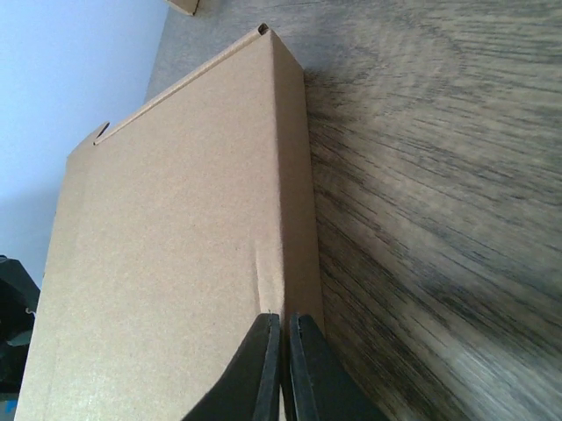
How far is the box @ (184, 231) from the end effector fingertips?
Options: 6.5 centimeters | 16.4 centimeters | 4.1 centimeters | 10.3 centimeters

6.5 centimeters

